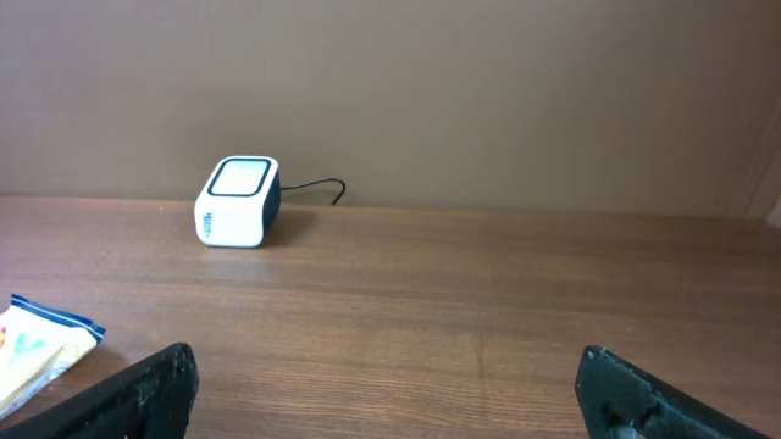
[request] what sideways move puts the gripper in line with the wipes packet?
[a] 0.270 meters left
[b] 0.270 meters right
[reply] a
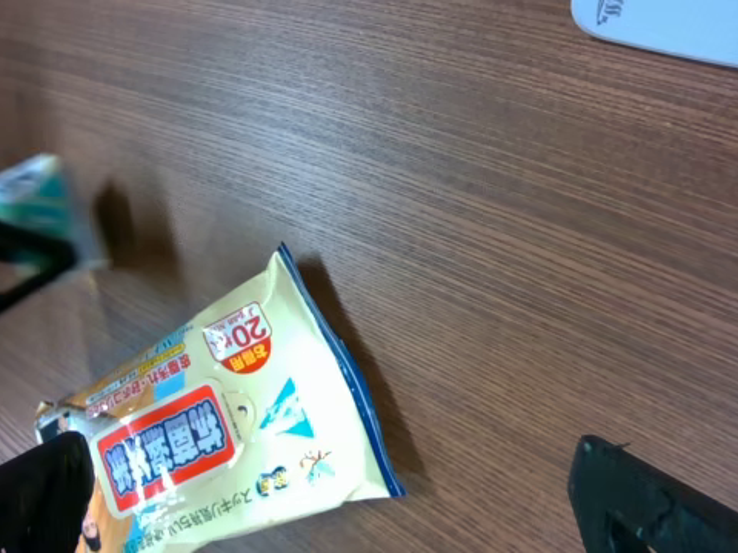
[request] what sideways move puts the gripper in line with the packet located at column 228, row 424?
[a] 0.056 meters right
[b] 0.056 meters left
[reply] b
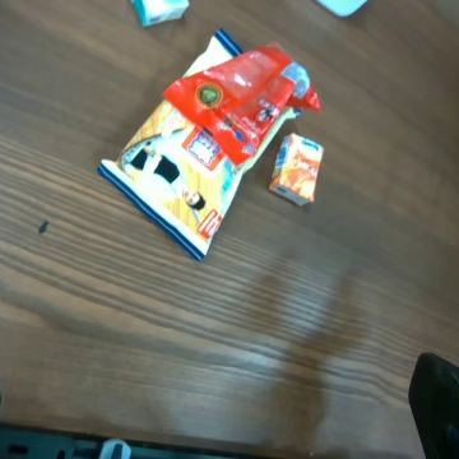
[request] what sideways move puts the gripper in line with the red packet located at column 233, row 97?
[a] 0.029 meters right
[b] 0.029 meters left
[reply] a
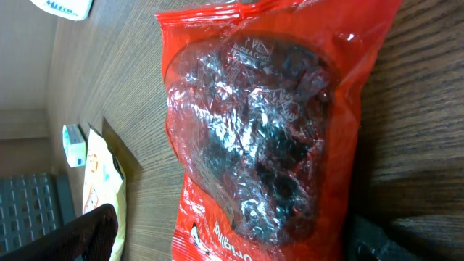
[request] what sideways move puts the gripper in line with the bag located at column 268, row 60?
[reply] 0.012 meters right
